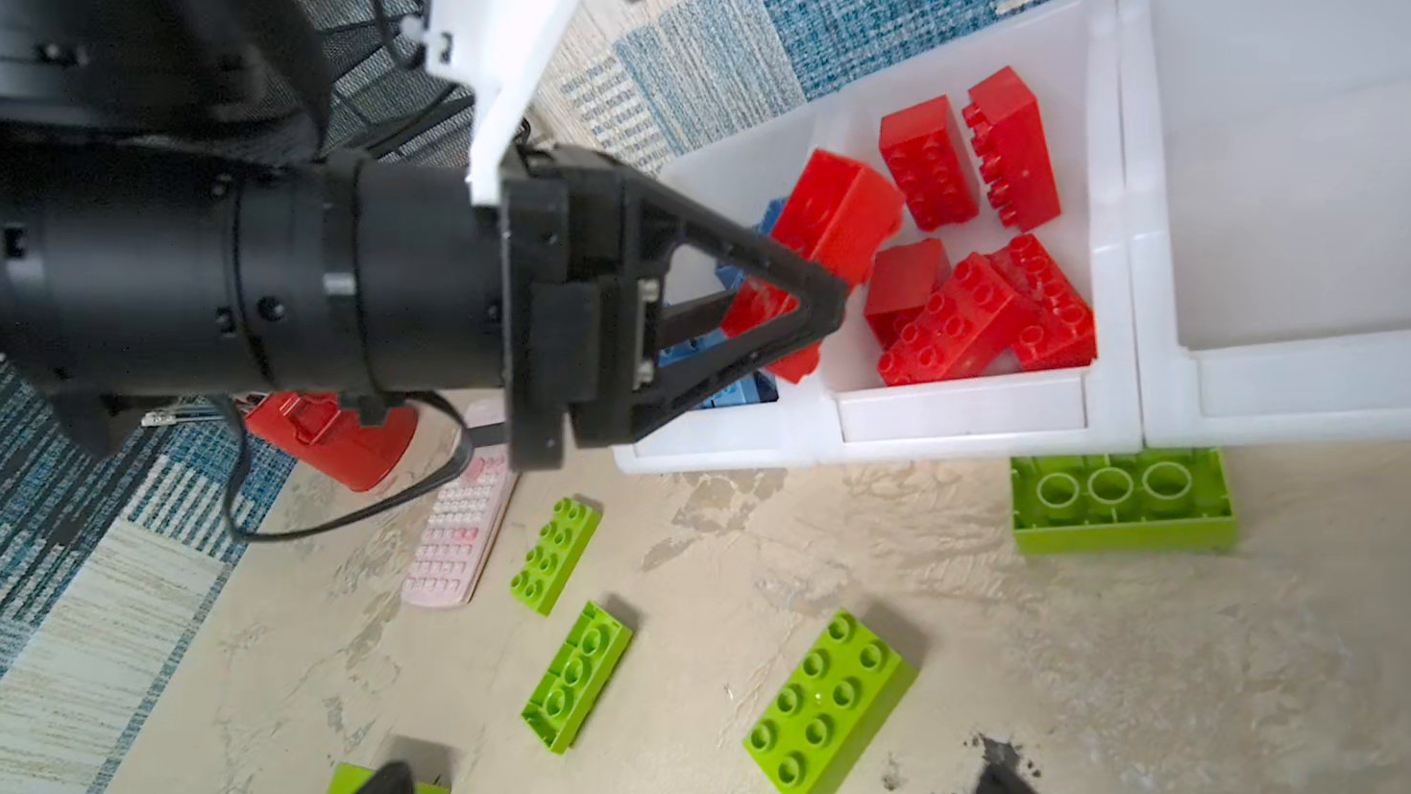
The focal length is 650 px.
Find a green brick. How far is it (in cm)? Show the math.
Pixel: (843, 690)
Edge pixels: (775, 785), (881, 640)
Span in the image = √((881 − 775)² + (785 − 640)²) = 180 px
Real span ≈ 6.2 cm
Distance = focal length × real span / span in the image = 650 × 6.2 / 180 = 22.4 cm
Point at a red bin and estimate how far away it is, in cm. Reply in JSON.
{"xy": [299, 422], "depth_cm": 53.3}
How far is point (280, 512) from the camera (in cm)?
68.4
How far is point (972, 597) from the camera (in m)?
0.250
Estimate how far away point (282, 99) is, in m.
0.149
